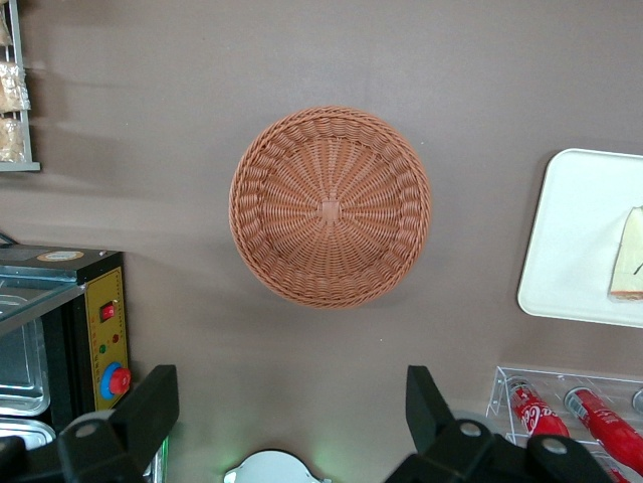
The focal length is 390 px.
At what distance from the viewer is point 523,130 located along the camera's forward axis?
576 millimetres

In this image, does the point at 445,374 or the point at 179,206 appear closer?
the point at 179,206

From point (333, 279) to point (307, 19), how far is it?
0.386m

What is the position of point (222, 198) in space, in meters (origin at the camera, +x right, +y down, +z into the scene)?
(-0.163, -0.077, 0.624)

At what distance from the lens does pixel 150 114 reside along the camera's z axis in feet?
1.969

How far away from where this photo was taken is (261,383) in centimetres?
69.8

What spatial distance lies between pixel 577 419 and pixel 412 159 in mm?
524

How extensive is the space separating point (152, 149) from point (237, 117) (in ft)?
0.483

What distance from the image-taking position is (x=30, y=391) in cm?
61.2

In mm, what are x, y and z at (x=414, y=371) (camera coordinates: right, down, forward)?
(32, 45, 139)

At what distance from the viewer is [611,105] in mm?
561

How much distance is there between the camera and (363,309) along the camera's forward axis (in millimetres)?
654

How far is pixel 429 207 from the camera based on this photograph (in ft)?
1.823

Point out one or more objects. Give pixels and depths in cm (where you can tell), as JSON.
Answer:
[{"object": "tray", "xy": [577, 231], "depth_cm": 60.3}, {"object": "basket", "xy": [330, 207], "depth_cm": 61.0}, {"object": "sandwich", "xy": [628, 268]}]

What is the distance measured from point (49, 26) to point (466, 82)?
0.622 metres

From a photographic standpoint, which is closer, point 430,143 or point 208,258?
point 430,143

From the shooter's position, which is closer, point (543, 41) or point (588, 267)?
point (543, 41)

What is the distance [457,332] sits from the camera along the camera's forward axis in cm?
65.5
